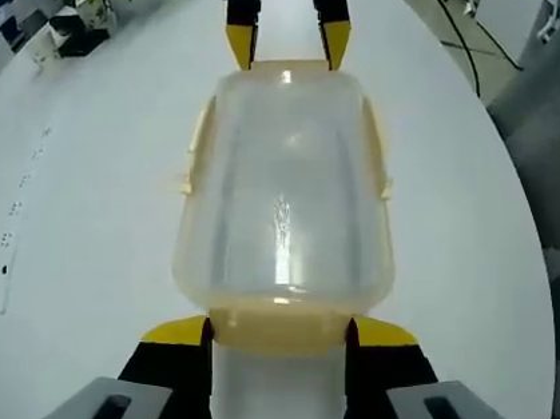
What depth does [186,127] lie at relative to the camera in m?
0.274

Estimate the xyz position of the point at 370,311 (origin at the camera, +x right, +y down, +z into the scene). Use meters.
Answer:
(0.064, 0.073, 0.184)

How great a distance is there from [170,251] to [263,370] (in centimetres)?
11.7

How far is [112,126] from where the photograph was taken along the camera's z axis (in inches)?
11.30

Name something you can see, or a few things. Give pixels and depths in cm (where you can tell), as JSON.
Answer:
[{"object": "clear plastic food container", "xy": [285, 192]}, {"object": "white table", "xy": [84, 206], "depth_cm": 23.9}]

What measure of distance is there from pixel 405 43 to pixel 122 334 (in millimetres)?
486

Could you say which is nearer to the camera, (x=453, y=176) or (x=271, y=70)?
(x=271, y=70)

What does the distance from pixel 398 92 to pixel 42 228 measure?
1.420 feet

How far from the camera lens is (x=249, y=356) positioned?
0.178m

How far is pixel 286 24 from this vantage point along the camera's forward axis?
36.3 cm

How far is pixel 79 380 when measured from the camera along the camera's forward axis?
0.537ft

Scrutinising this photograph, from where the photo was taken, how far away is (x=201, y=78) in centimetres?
31.2

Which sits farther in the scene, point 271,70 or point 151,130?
point 151,130

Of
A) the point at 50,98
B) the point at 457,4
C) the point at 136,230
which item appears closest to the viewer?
the point at 136,230

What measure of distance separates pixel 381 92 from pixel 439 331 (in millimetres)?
249

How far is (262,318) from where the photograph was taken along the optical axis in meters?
0.113

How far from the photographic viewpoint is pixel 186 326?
9.8 cm

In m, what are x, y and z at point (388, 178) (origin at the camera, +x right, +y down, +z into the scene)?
(0.093, -0.026, 0.231)
